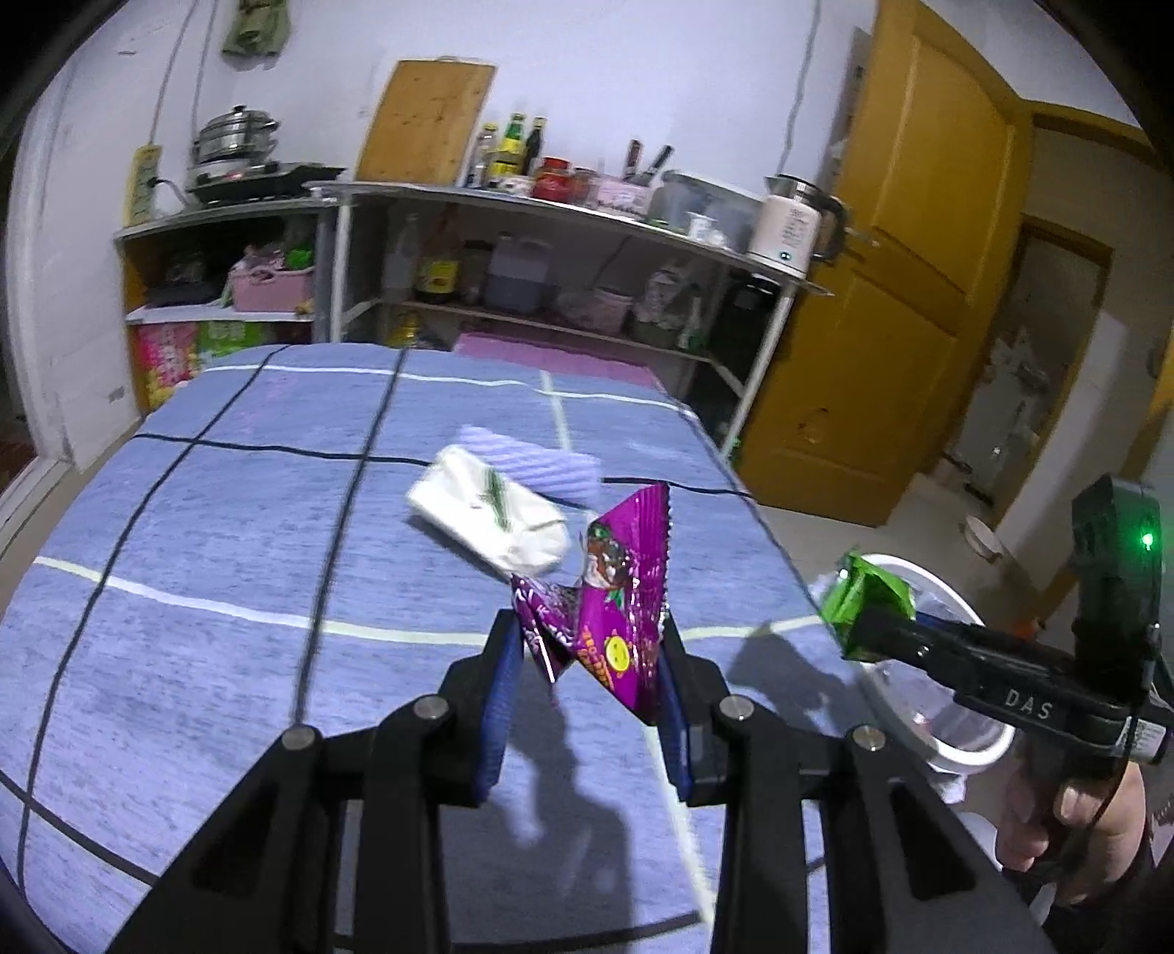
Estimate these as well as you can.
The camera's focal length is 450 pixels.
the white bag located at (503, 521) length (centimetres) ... 9.6
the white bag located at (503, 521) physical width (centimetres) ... 4.7
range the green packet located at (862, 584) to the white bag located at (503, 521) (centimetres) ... 19.4
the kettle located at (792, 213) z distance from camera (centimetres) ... 76.2
